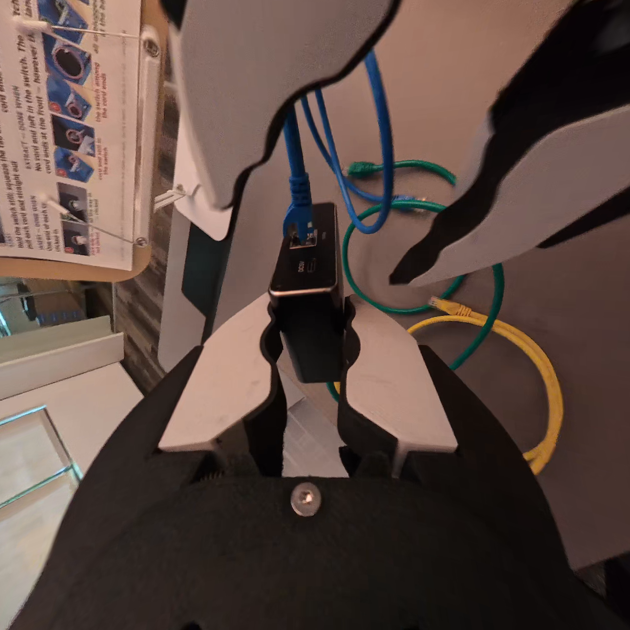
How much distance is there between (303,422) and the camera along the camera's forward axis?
0.390 meters

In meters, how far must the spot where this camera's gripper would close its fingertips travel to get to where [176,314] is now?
0.567

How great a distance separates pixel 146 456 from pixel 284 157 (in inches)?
14.68

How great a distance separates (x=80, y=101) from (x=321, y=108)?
8.90 inches

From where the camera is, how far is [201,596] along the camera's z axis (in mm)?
39

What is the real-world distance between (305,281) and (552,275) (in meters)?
0.237

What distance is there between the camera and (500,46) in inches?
8.25

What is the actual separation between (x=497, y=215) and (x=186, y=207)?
0.534 meters

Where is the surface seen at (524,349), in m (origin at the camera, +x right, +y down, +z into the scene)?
(0.190, 0.031, 0.239)

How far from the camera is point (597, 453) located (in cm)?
23.4

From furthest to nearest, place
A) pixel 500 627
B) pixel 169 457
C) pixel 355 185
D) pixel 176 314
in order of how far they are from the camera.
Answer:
pixel 176 314
pixel 355 185
pixel 169 457
pixel 500 627

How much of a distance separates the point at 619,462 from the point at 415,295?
22.0 centimetres

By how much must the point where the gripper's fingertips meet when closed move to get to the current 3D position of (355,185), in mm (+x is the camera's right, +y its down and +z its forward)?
(47, -139, 158)

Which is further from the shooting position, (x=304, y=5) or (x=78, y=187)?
(x=78, y=187)

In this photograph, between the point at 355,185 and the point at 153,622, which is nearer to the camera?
the point at 153,622

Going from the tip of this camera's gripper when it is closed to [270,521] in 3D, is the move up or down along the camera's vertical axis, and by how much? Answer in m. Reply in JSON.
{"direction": "down", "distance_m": 0.046}

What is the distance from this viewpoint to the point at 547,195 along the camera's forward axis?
6.4cm

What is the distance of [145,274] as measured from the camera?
227.6cm

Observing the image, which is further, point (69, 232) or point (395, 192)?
point (69, 232)

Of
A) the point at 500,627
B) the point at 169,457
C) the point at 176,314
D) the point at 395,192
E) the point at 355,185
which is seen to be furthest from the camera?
the point at 176,314

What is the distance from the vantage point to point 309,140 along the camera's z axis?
1.058 ft

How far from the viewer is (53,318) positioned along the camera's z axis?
2879 mm

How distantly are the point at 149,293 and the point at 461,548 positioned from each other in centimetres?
274.1

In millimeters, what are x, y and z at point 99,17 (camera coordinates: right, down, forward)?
(-181, -249, 222)

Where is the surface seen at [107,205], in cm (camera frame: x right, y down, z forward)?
(-23.8, -12.5, 30.3)

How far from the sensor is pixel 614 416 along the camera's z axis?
222 mm

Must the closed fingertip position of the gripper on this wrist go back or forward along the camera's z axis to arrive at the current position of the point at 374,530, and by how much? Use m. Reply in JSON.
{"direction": "back", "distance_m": 0.098}
